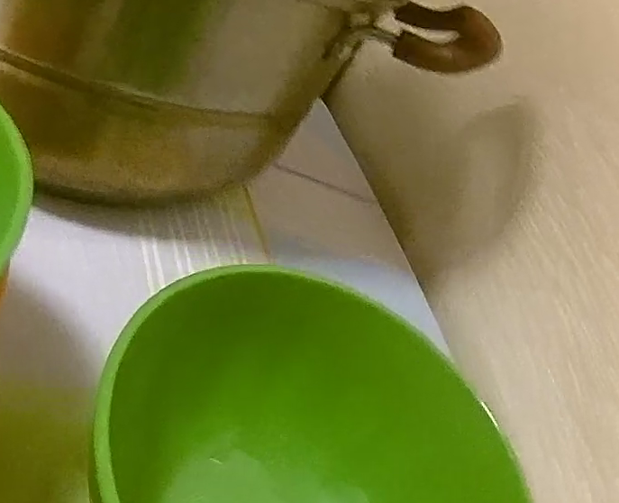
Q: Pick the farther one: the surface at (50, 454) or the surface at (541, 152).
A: the surface at (541, 152)
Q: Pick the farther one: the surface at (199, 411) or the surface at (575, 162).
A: the surface at (575, 162)
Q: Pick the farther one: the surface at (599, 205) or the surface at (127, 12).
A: the surface at (599, 205)
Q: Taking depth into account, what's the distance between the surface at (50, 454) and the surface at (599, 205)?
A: 0.307 m
